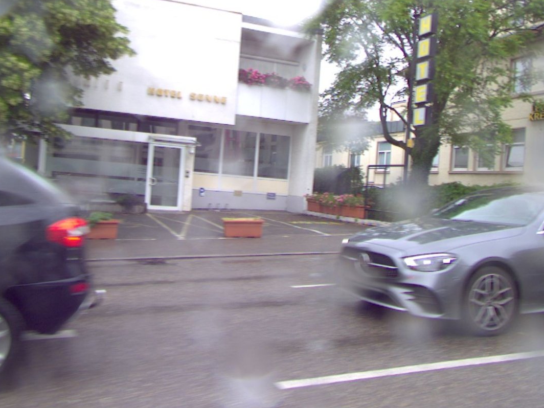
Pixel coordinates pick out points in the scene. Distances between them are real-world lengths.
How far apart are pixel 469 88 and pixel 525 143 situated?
8968 millimetres

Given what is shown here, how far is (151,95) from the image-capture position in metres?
16.9

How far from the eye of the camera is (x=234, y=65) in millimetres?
18119

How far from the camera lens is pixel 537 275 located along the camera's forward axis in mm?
5429

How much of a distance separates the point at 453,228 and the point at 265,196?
15560mm

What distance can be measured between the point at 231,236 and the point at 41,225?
28.7ft

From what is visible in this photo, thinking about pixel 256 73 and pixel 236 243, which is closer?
pixel 236 243

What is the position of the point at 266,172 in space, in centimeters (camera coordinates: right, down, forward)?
(-28, -131, 2187)

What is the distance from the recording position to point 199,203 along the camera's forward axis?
64.0 ft

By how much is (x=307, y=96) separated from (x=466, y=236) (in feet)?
49.6

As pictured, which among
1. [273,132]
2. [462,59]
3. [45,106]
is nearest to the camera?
[45,106]

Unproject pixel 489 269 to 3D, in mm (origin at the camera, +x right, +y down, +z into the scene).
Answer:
(2090, 597, 5220)

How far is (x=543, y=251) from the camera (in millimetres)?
5503

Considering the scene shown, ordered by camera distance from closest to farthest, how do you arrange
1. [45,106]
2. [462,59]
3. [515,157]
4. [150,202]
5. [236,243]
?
1. [236,243]
2. [45,106]
3. [462,59]
4. [150,202]
5. [515,157]

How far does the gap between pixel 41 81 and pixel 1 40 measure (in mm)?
2046

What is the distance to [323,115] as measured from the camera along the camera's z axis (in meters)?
23.0

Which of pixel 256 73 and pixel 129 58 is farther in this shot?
pixel 256 73

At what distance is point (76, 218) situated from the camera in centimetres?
372

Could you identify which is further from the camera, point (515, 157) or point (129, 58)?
point (515, 157)

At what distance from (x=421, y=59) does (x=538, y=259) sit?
9576mm

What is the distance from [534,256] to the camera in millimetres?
5446

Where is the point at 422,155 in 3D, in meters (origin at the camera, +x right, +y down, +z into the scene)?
(5.89, -1.89, 20.79)

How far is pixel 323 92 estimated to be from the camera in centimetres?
2313
